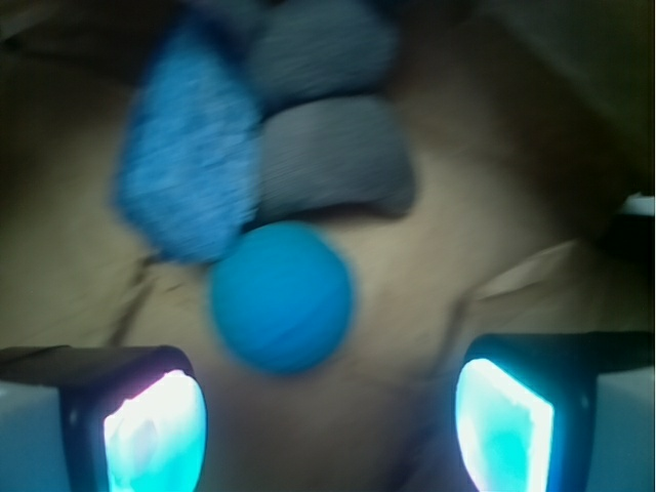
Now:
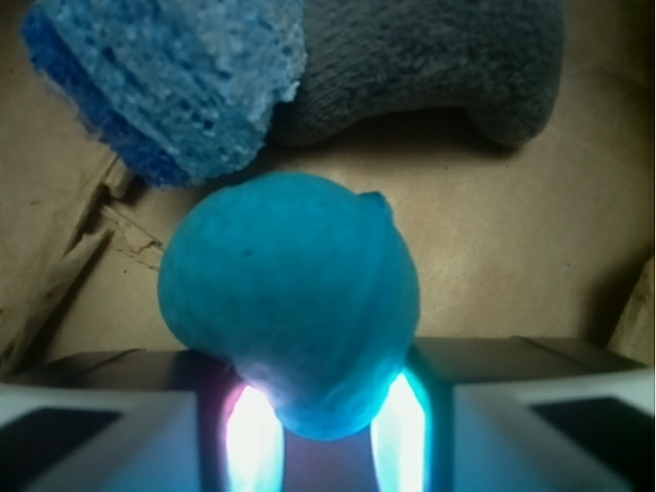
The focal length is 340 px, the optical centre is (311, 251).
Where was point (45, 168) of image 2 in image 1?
[104, 244]
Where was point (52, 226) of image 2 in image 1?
[113, 280]
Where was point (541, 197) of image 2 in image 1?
[423, 244]
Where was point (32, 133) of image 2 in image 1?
[92, 221]
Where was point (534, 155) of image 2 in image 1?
[418, 216]
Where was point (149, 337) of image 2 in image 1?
[176, 343]
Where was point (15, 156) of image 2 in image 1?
[83, 236]
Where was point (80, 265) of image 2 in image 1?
[133, 304]
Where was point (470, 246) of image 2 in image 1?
[373, 279]
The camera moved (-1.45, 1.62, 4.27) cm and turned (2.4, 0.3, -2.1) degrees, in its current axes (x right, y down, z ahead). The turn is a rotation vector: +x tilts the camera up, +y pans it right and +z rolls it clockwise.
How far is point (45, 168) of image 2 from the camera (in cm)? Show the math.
Match in image 1: (104, 244)
Lens distortion: too large to triangulate
Estimated depth ≈ 6.3 cm
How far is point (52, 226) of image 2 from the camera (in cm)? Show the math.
Match in image 1: (113, 280)
Lens distortion: too large to triangulate
Estimated depth ≈ 6.1 cm
